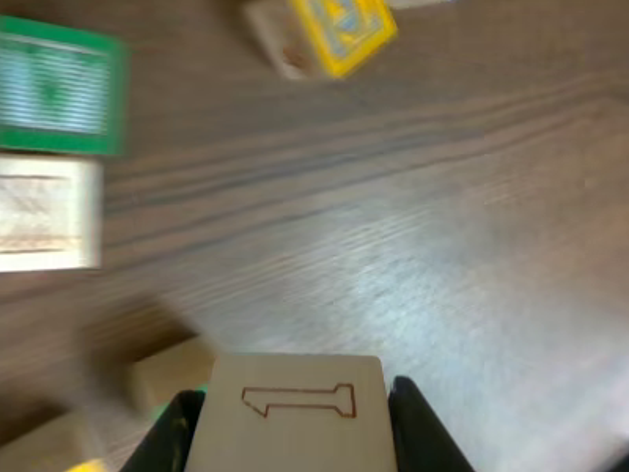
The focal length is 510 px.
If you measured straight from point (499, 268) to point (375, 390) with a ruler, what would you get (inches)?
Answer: 9.0 inches
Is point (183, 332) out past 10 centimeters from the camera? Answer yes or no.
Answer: Yes
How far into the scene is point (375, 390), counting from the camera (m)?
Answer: 0.086 meters
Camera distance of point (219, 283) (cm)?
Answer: 19.7 centimeters
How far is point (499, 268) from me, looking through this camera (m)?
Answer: 0.295 meters
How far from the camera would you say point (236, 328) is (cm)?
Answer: 20.7 centimeters
